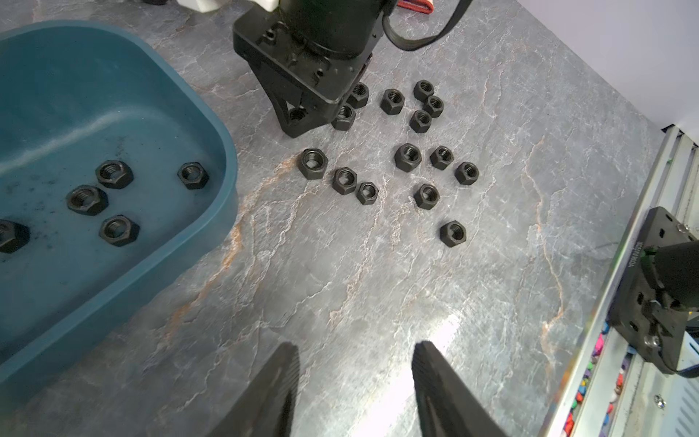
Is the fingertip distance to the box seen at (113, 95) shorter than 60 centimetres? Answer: Yes.
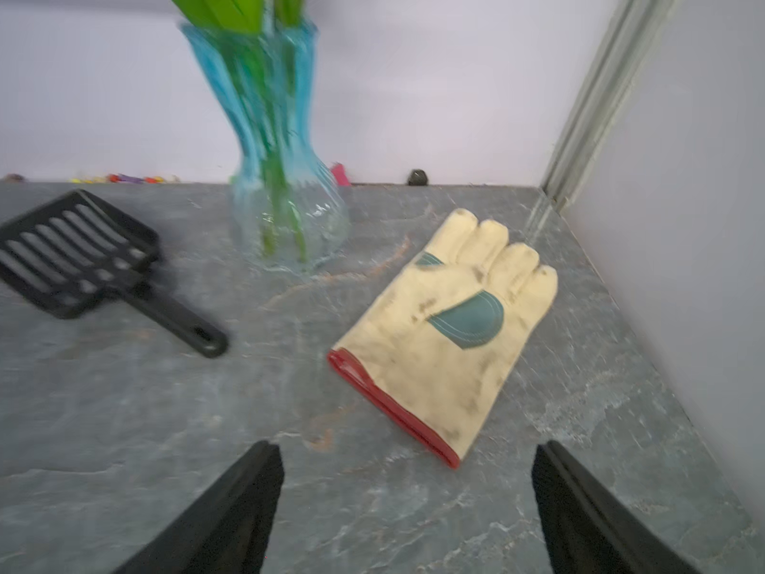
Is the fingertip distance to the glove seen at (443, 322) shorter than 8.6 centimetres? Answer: No.
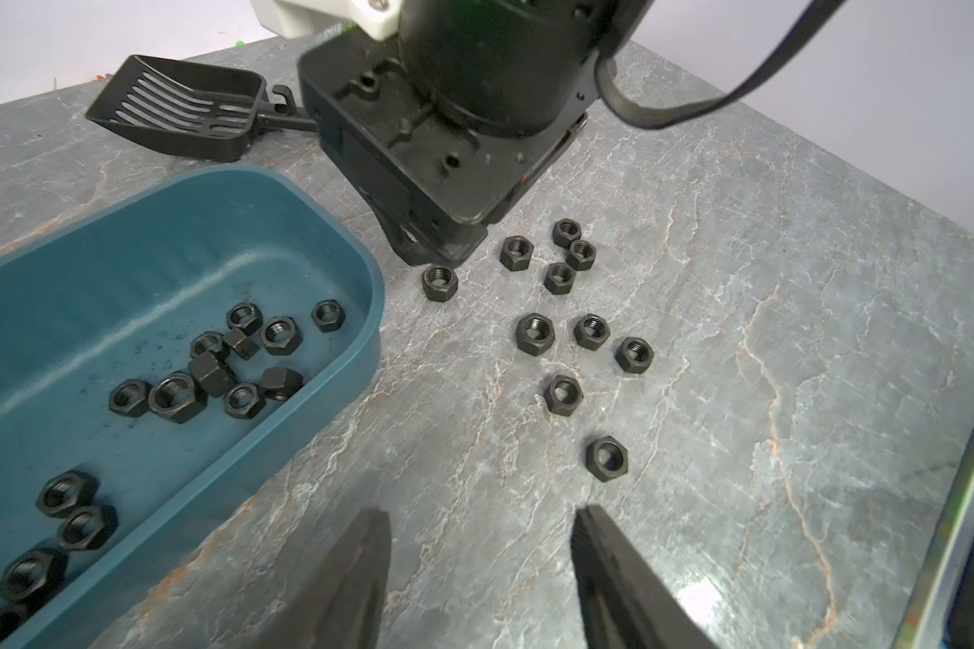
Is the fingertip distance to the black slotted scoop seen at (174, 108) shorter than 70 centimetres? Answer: Yes.
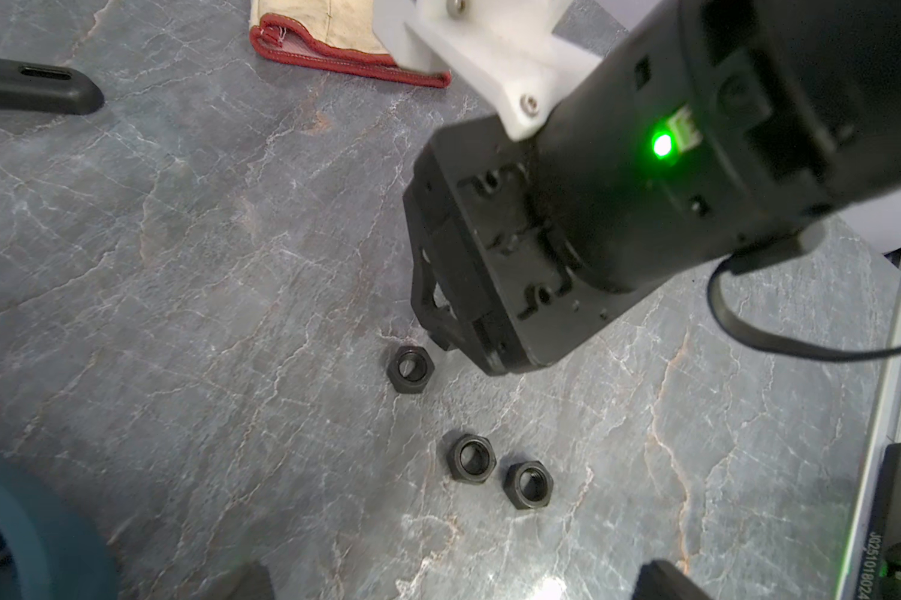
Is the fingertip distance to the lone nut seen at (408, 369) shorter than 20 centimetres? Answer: Yes.
